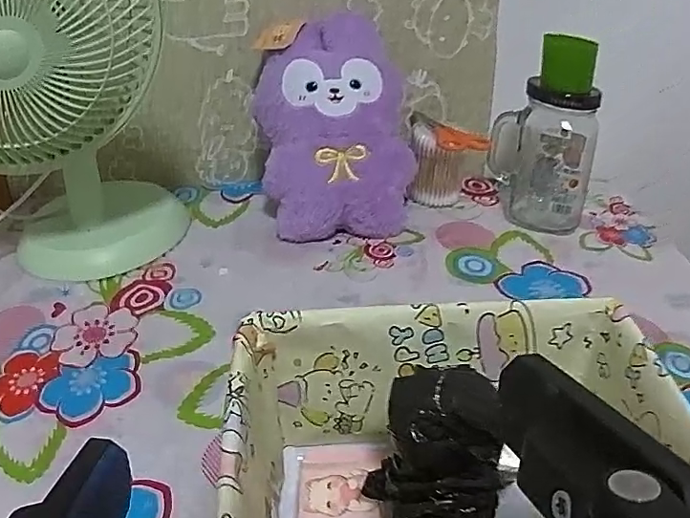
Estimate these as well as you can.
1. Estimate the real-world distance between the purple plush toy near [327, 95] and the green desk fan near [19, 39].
approximately 26.9 cm
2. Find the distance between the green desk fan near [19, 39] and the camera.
approximately 32.0 cm
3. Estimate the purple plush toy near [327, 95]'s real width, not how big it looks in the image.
approximately 12.1 cm
